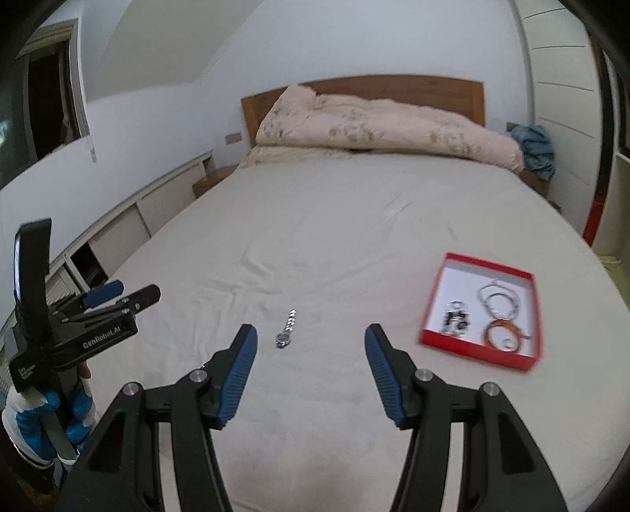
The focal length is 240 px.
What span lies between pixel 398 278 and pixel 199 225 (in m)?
0.734

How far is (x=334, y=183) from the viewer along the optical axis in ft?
3.028

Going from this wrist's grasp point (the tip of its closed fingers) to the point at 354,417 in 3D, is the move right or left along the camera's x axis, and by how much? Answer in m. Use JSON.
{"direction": "right", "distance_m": 0.053}

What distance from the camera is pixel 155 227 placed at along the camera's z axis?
1452 mm

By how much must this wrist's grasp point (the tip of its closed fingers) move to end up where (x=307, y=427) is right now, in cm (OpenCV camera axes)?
(-0.7, 17.1, 12.9)

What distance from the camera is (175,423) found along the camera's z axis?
52 millimetres

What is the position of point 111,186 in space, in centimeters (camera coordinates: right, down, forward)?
(-122.4, -48.2, 104.0)

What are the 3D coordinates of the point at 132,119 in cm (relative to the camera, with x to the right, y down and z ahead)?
(-119.6, -96.7, 105.5)

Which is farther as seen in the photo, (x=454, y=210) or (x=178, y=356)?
(x=454, y=210)

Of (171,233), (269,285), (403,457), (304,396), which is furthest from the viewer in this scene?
(171,233)

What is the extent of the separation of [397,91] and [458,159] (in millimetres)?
657

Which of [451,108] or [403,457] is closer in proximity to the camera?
[403,457]

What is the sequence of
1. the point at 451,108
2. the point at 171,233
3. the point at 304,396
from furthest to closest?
the point at 451,108
the point at 171,233
the point at 304,396

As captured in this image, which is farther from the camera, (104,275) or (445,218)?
(104,275)

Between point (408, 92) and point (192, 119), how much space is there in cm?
171.4

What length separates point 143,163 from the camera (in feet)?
4.106

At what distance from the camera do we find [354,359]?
0.331 m

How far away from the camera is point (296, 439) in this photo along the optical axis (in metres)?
0.246

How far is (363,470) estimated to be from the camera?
20.1 cm

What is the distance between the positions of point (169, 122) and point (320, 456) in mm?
2073

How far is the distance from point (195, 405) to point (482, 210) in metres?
0.825

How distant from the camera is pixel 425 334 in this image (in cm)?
31.5

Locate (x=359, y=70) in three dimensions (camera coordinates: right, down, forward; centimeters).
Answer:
(32.7, -134.1, 124.9)

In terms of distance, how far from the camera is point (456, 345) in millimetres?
287

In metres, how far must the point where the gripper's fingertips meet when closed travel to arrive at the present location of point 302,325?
0.278

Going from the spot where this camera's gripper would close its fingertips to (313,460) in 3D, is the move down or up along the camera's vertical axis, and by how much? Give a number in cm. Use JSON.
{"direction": "down", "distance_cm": 19.8}

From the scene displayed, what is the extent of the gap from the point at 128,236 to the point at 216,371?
1659mm
